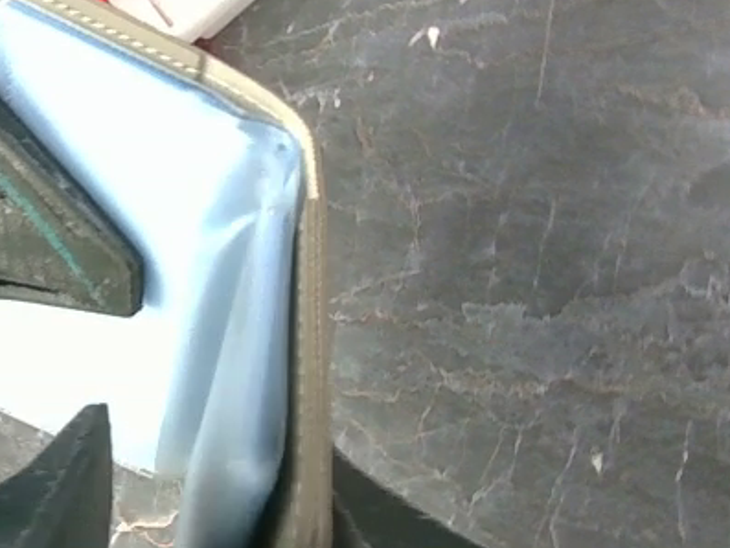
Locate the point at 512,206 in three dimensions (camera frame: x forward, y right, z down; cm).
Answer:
(25.8, 4.3, -2.0)

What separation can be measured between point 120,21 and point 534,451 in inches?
6.16

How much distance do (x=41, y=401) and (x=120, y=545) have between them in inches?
5.82

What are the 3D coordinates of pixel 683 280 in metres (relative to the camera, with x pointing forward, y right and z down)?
(0.223, 0.079, 0.002)

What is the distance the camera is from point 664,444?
212 millimetres

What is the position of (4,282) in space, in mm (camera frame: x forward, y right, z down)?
(160, -77, 1)

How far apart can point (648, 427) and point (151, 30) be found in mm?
155

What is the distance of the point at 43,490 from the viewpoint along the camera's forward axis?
0.302 ft

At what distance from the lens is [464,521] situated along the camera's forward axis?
0.23 meters

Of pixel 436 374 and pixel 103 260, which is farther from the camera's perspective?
pixel 436 374

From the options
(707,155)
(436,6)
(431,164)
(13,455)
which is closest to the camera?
(707,155)

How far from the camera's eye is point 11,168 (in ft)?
0.49

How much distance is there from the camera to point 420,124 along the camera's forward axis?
0.29m

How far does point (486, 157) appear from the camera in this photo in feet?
0.88

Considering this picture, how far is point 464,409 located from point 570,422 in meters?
0.03

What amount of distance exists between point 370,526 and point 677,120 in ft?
0.61

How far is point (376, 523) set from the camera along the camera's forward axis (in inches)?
3.50

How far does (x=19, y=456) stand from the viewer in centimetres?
36.6

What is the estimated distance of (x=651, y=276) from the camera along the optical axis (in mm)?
228

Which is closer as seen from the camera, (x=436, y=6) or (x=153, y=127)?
(x=153, y=127)

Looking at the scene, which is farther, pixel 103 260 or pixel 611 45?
pixel 611 45

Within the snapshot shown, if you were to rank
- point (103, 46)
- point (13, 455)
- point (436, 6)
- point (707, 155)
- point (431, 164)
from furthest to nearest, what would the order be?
point (13, 455)
point (436, 6)
point (431, 164)
point (707, 155)
point (103, 46)

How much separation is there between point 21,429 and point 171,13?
0.695 feet
